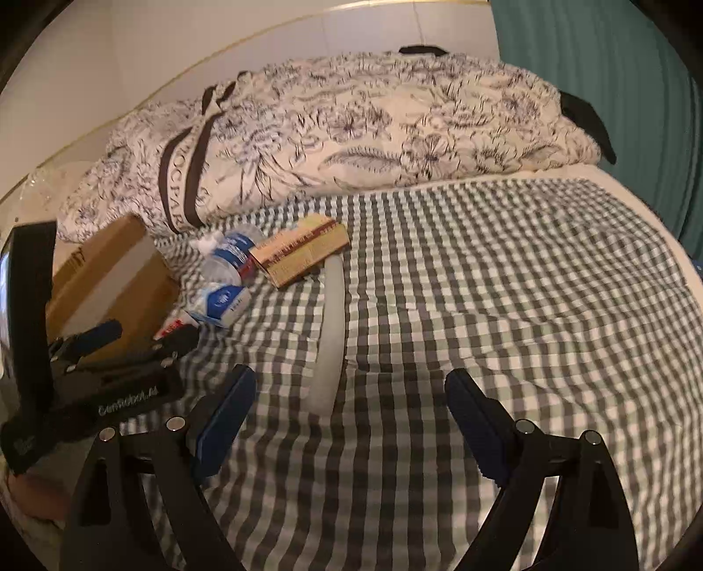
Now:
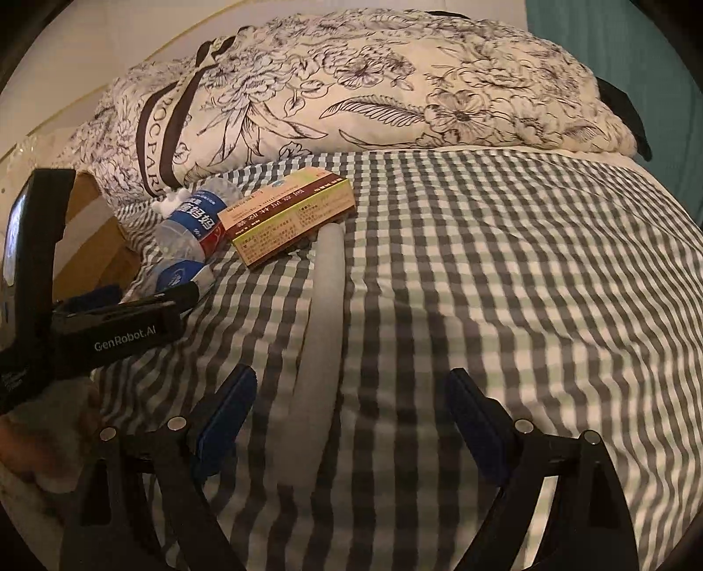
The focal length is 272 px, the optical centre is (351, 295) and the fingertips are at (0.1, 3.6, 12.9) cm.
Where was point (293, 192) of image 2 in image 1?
[305, 235]
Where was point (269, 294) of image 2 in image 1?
[294, 305]
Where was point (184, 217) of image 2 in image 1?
[225, 253]
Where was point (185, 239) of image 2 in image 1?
[227, 269]
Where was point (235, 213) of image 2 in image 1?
[265, 251]
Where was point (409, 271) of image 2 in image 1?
[387, 284]
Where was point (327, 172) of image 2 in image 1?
[327, 218]
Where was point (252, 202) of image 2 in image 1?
[276, 242]
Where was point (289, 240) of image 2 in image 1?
[306, 269]
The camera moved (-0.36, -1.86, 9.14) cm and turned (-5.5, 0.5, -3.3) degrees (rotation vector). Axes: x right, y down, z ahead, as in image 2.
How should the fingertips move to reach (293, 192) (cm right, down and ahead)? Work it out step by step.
Same point in image 1: (305, 235)
Lens distortion: too large to triangulate
Depth by eye ≈ 20.1 cm
Right of the camera ≈ -4.6 cm
Down from the camera ≈ -8.1 cm
Offset = (right, down, depth) - fingertips = (-4.6, -8.1, 20.1) - (0.1, 3.6, 12.9) = (-4.7, -11.7, 7.2) cm
Between the fingers? no
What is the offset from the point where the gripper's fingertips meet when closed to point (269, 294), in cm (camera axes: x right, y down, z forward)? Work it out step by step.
Same point in image 1: (294, 305)
Lens distortion: small
Without the rotation = (294, 305) rotated by (5.5, -0.5, 3.3) degrees = (292, 275)
Shift in x = 292 - 269 = 23 px
Pixels from centre = 292 - 351 = -59 px
Depth = (focal length × move right - pixels from centre × move ahead) / shift = (272 × (-0.36) - (-59) × 9.14) / 23 = (-97.92 - (-539.26)) / 23 = 441.34 / 23 = 19.2 cm
Right of the camera ≈ -6.0 cm
Down from the camera ≈ 0.0 cm
Offset = (right, down, depth) - fingertips = (-6.0, 0.0, 19.2) - (0.1, 3.6, 12.9) = (-6.1, -3.6, 6.3) cm
Between the fingers? no
